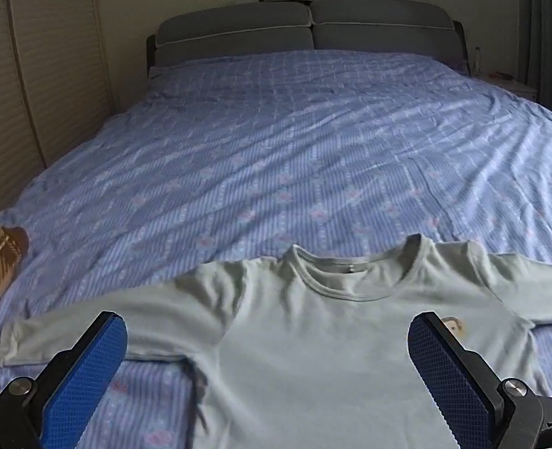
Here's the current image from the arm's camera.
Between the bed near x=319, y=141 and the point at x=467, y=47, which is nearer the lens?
The bed near x=319, y=141, I think.

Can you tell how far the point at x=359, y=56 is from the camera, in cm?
Its depth is about 144.6 cm.

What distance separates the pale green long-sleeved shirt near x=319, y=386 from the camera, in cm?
The depth is 27.8 cm.

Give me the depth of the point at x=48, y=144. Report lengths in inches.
I'd say 56.5 in.

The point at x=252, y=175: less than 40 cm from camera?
No.

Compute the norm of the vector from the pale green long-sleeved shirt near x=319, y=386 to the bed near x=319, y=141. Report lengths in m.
Roughly 0.521 m in a straight line.

